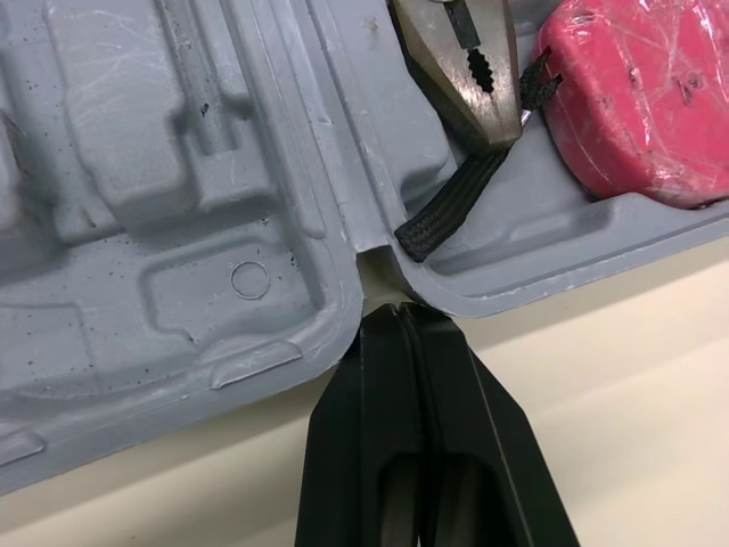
| farther target (point x=304, y=352, point x=648, y=121) | point x=648, y=121 |
| farther target (point x=302, y=376, point x=668, y=296) | point x=668, y=296 |
| camera range to point x=47, y=358 | 0.083m |
| distance from camera to point x=51, y=87 | 0.087m |
| real distance point x=648, y=121 to point x=463, y=362 | 0.076m |
